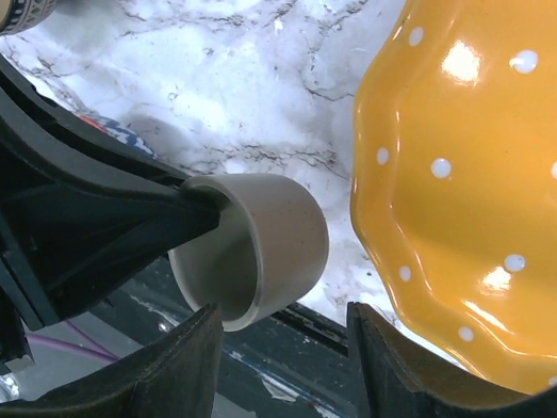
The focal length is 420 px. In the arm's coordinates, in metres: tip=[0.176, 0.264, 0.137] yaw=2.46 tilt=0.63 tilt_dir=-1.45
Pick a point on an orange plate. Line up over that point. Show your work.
Orange plate: pixel (496, 194)
Going straight down, the gripper lands at: (356, 244)
Offset right in the image ≈ 0.057 m
Offset up in the image ≈ 0.031 m
Image right, in the arm's axes = (cos(yaw), sin(yaw)) = (cos(2.46), sin(2.46)) = (-0.777, 0.630)
Image up, in the arm's axes = (-sin(yaw), cos(yaw)) = (-0.630, -0.777)
Move = offset right · image right + offset up · image up = 0.057 · (-0.777, 0.630) + 0.031 · (-0.630, -0.777) = (-0.064, 0.012) m
Target = tip + move = (0.176, 0.264) + (-0.064, 0.012) = (0.112, 0.276) m
Length of the move = √((-0.064)² + 0.012²) = 0.065 m
Already lined up (within 0.02 m)? 0.065 ≥ 0.02, so no
